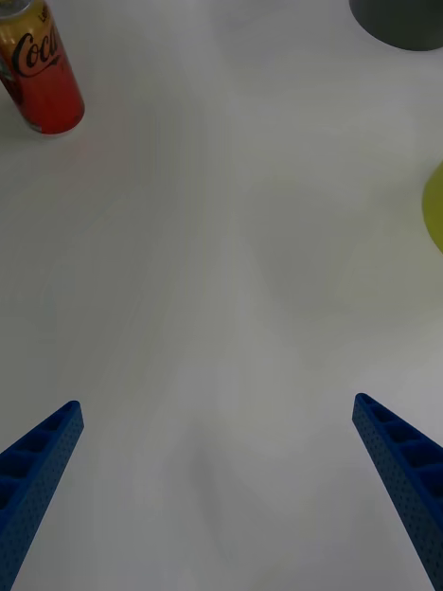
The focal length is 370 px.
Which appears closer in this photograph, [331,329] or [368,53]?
[331,329]

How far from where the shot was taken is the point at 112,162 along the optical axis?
383mm

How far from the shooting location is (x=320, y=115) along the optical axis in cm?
43.7

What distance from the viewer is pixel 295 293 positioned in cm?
36.0

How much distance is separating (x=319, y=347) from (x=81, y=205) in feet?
0.871

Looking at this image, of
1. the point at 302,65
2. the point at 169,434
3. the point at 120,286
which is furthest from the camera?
the point at 302,65

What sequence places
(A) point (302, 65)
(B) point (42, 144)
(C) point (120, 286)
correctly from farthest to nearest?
1. (A) point (302, 65)
2. (B) point (42, 144)
3. (C) point (120, 286)

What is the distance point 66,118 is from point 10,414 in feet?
0.943

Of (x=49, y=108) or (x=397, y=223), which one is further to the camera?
(x=397, y=223)

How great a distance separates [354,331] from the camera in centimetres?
35.4

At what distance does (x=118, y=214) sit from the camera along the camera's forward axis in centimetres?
36.5

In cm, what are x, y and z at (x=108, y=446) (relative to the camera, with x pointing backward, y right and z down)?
(-29.6, -9.1, 12.2)

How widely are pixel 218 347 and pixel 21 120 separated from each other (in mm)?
314

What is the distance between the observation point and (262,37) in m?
0.469

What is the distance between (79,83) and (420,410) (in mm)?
486

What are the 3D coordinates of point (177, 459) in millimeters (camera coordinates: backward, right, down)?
(-301, -36, 134)

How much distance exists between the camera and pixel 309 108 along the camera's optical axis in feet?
1.439

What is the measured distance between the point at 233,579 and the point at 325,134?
44.4 centimetres

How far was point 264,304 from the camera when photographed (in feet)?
1.159

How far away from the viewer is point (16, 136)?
380 mm

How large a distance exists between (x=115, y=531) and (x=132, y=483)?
0.036 metres

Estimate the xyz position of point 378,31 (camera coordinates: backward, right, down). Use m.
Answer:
(-0.479, 0.202, -0.340)
